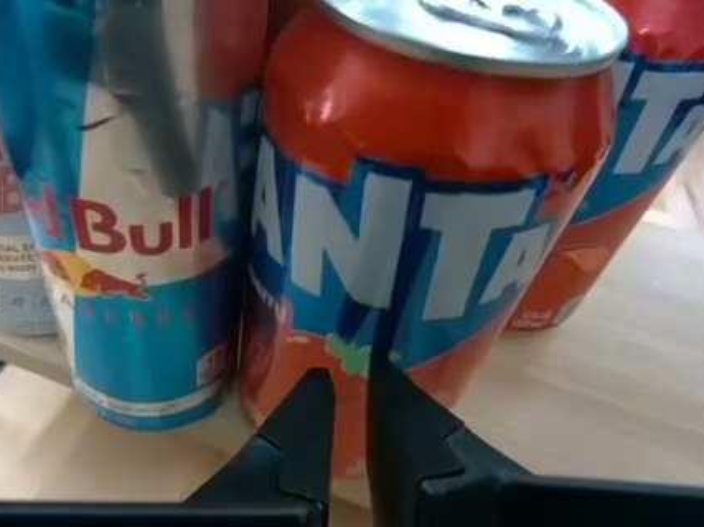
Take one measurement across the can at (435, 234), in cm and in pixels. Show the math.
Real span ≈ 5.9 cm
Edge pixels: (252, 217), (548, 246)
Apparent span = sqrt((548 - 252)^2 + (246 - 217)^2) = 297 px
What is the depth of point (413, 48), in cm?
7.8
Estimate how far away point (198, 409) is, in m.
0.165
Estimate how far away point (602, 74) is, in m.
0.088
